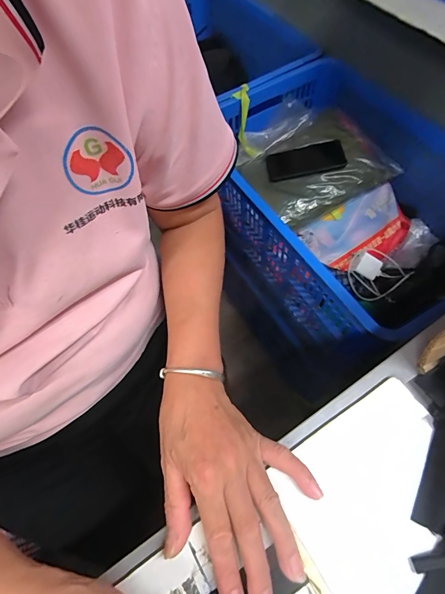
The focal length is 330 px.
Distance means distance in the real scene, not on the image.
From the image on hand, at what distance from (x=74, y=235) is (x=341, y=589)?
317mm

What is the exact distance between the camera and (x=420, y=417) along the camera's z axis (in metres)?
0.288

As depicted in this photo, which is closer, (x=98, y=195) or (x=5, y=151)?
(x=5, y=151)

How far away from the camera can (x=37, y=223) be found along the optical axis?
0.217 metres

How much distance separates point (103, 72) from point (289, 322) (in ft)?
2.191

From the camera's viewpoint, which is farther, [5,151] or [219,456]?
[219,456]

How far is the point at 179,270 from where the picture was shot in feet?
1.167

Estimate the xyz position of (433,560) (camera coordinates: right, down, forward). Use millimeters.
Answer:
(149, 186, 236)

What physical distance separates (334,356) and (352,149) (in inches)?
17.71

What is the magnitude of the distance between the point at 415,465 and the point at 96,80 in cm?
35.4

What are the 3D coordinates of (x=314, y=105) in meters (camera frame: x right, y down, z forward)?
(0.225, -0.465, 0.813)

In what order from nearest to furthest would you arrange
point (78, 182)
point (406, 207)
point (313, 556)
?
1. point (78, 182)
2. point (313, 556)
3. point (406, 207)

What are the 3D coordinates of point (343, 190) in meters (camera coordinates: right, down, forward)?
(0.266, -0.233, 0.733)

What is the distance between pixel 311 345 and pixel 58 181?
631 millimetres

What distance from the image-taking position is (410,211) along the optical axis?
786 mm

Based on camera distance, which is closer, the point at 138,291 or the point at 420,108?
the point at 138,291

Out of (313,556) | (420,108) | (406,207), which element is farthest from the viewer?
(406,207)

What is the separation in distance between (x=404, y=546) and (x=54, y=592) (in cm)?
24.4

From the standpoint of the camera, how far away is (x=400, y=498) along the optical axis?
0.262 m

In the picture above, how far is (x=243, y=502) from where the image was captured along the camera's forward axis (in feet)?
0.803

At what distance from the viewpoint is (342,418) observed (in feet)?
0.975

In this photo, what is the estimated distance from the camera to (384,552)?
0.818 ft

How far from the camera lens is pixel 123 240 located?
27.1cm
